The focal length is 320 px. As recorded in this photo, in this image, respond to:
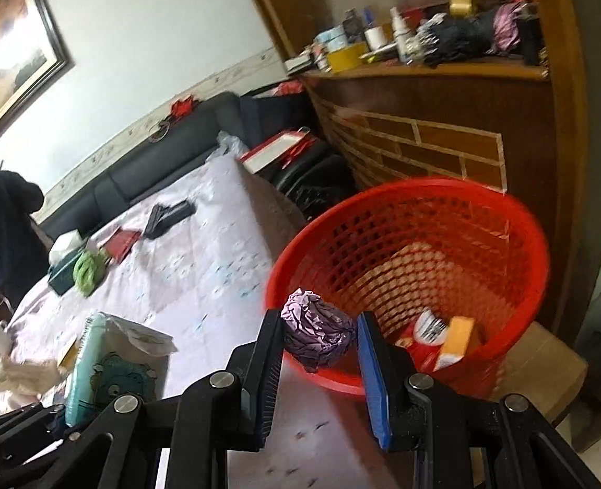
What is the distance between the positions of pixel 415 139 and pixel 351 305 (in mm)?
437

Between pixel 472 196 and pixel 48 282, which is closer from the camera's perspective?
pixel 472 196

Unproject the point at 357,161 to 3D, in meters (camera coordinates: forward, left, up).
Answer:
(0.978, -0.180, 0.262)

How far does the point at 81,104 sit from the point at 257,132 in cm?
116.6

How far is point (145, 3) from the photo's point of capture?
128.1cm

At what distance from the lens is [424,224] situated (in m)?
0.29

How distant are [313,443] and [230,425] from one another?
0.443 ft

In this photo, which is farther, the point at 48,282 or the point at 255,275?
the point at 48,282

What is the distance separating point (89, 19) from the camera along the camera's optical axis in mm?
1210

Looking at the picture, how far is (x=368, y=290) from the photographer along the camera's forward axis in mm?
330

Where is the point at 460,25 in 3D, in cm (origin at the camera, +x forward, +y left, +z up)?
(35.1, -23.4, 32.6)

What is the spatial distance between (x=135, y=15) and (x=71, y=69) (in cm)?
49.2

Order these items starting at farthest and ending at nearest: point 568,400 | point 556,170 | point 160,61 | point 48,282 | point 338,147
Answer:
point 160,61 > point 338,147 > point 48,282 > point 556,170 > point 568,400

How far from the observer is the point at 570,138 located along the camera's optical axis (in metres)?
0.27

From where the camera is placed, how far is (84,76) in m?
1.37

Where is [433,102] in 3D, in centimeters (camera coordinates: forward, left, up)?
(48.4, -22.8, 24.6)

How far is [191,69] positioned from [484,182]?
1.68 metres

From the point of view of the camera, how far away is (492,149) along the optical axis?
42.7cm

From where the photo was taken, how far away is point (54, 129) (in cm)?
144.6

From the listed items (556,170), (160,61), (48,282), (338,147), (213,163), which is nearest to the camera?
(556,170)

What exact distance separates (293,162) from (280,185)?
0.341ft

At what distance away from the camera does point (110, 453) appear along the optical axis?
4.8 centimetres
